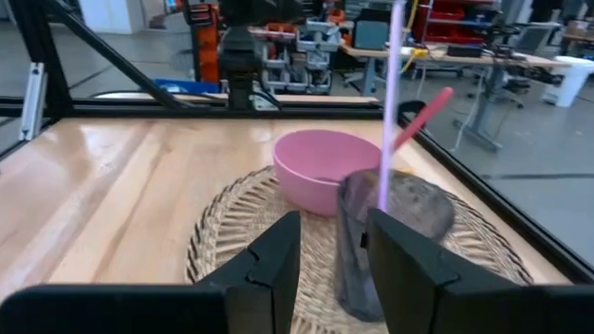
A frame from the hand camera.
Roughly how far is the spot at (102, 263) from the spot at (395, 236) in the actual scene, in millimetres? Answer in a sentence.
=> The straight-line distance between the spot at (102, 263) and the spot at (395, 236) is 334 millimeters.
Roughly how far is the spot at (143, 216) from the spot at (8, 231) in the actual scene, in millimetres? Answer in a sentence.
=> The straight-line distance between the spot at (143, 216) and the spot at (8, 231) is 139 millimeters.
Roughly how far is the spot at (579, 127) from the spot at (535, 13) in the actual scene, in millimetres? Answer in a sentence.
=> The straight-line distance between the spot at (579, 127) and the spot at (535, 13) is 1871 millimeters.
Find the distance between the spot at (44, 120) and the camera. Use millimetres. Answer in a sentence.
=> The range from the camera to the spot at (44, 120) is 593 millimeters.
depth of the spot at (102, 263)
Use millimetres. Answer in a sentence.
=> From where the picture was taken, the spot at (102, 263) is about 313 millimeters away.
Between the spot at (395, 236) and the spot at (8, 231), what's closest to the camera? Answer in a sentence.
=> Of the spot at (395, 236) and the spot at (8, 231), the lower depth value goes to the spot at (395, 236).
